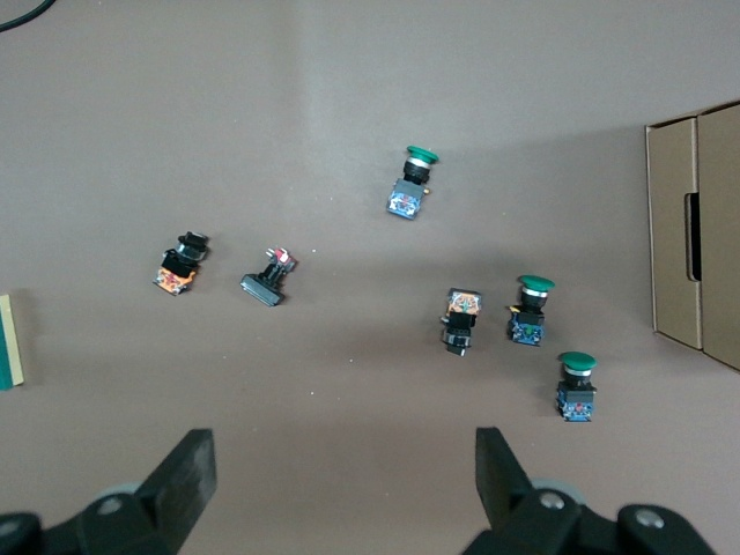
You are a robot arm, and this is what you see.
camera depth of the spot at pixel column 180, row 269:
53 cm.
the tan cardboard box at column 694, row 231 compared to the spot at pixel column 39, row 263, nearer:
The tan cardboard box at column 694, row 231.
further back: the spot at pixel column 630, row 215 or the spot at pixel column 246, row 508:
The spot at pixel column 246, row 508.
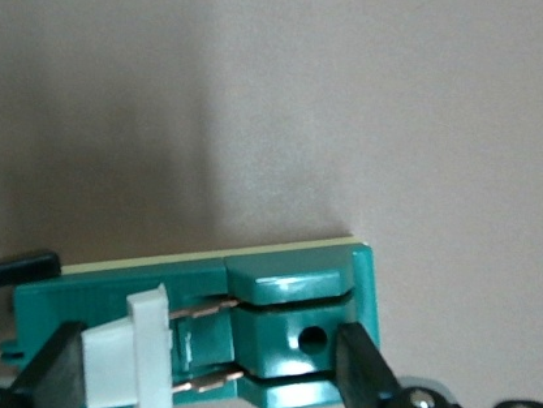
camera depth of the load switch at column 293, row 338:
15 cm.
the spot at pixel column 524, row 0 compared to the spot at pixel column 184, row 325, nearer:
The spot at pixel column 184, row 325.
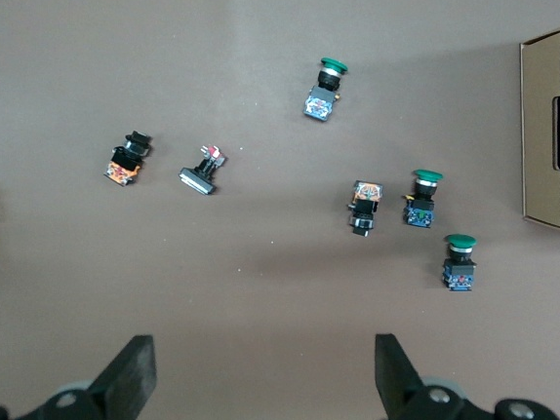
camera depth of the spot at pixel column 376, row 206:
53 cm.
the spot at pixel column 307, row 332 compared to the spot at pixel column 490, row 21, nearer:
The spot at pixel column 490, row 21.
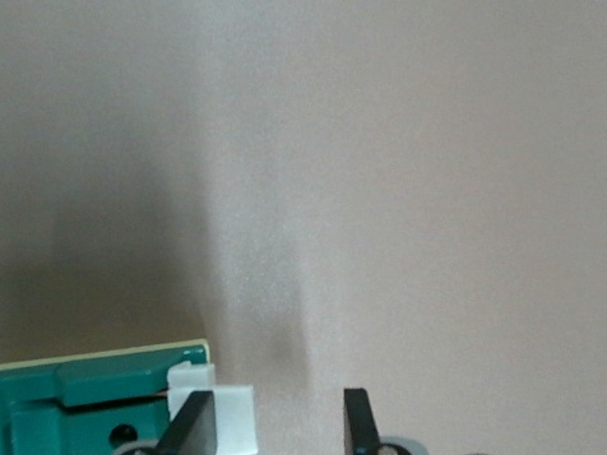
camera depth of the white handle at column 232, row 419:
15 cm.
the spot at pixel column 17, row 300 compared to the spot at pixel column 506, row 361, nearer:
The spot at pixel column 17, row 300.
